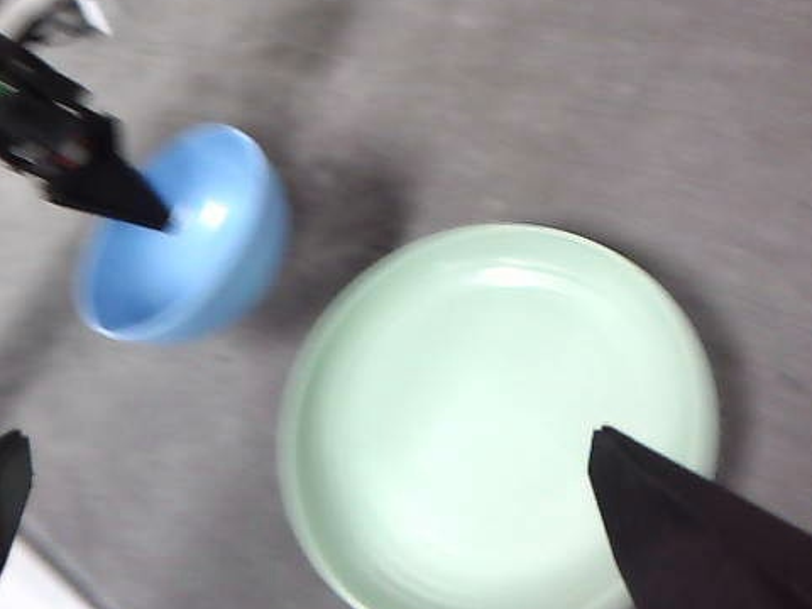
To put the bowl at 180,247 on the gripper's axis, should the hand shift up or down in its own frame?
The gripper should go down.
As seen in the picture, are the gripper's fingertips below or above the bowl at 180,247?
In the picture, the gripper's fingertips are below the bowl at 180,247.
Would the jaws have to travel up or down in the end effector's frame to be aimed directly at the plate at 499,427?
Move the gripper down.
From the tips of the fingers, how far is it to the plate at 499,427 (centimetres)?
26.6 centimetres away.
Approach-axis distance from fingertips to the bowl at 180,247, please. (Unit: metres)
About 0.357 metres, forward only.
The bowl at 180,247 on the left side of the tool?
Yes.
